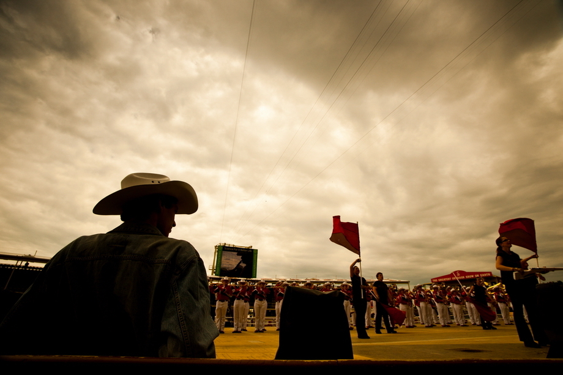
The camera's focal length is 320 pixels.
Prompt: Estimate how far from the lens the woman holding flag at (518, 292) is.
Response: Close to 4.62 metres.

Prompt: Next: overall length of the woman holding flag at (518, 292).
Response: 1.69 metres, roughly.

